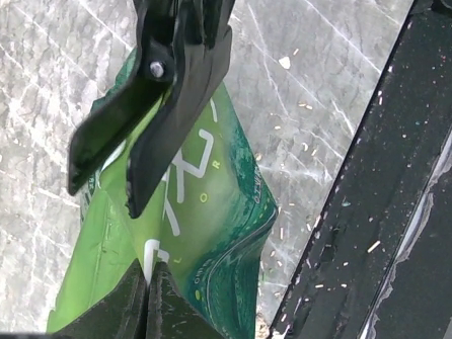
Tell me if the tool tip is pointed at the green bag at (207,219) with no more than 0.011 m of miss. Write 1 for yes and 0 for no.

0

